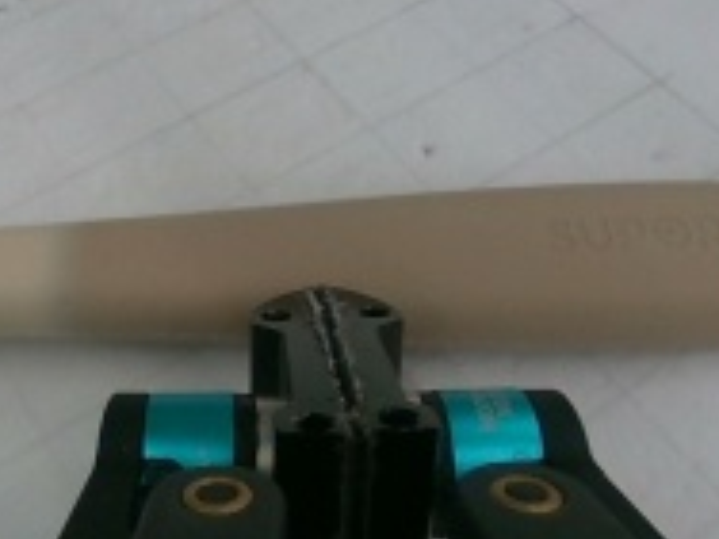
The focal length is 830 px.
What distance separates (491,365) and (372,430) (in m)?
0.040

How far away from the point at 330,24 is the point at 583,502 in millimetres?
107

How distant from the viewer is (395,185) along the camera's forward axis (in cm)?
13.4

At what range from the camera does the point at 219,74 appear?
0.466 ft

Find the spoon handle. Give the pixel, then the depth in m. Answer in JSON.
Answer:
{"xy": [189, 265], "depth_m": 0.098}

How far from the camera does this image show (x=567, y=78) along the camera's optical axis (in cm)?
14.9

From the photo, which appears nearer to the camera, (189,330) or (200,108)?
(189,330)

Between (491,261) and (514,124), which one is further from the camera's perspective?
(514,124)

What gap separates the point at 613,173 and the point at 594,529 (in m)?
0.088

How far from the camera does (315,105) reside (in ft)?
0.460

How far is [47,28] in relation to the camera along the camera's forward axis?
5.70 inches

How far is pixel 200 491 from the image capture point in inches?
2.52

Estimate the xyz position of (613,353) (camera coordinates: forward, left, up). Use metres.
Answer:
(0.121, -0.035, -0.012)

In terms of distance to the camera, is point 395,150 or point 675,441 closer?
point 675,441

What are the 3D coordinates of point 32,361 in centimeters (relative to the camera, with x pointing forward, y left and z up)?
(10.8, 4.5, -1.2)

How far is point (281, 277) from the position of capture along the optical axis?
9.9 cm

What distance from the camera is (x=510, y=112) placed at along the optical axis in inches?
5.65
